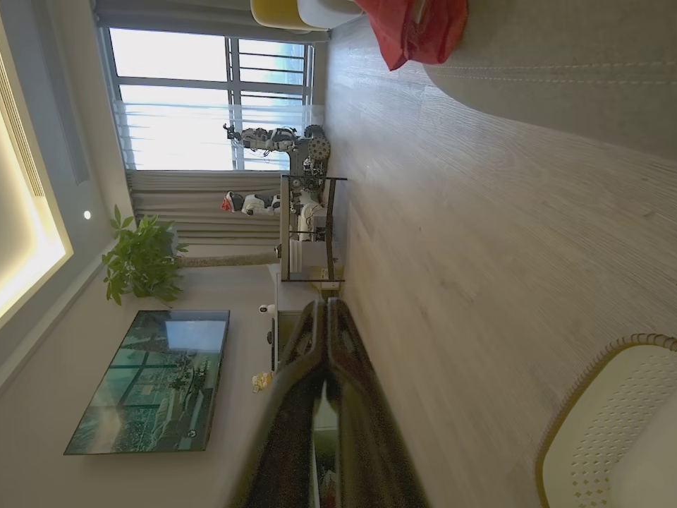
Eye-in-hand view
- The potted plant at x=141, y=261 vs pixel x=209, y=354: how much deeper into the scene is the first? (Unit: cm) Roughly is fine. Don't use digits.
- seventy-five centimetres
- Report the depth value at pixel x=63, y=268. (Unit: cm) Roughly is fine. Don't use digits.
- two hundred ninety-eight centimetres
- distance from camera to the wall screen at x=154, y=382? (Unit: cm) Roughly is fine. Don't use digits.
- two hundred thirty-two centimetres
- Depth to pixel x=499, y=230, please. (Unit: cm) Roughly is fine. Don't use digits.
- eighty centimetres
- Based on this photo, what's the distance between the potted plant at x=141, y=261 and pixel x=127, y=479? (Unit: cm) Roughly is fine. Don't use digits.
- two hundred centimetres
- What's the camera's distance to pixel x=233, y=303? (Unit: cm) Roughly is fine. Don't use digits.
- three hundred five centimetres
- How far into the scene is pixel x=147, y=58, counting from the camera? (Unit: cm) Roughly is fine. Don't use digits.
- three hundred twenty-seven centimetres
